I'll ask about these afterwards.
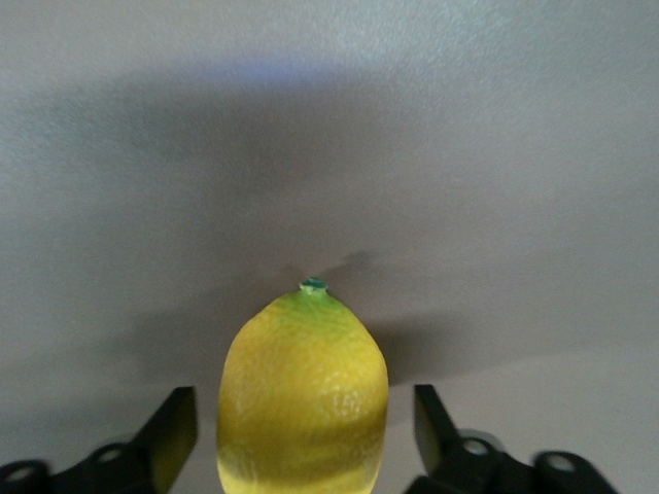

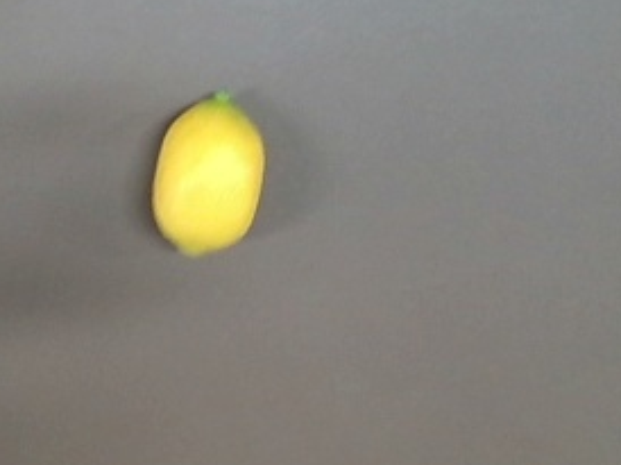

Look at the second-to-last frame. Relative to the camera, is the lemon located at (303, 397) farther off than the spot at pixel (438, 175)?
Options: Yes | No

No

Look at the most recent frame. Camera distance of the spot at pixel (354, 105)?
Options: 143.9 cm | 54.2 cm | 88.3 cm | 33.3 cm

54.2 cm

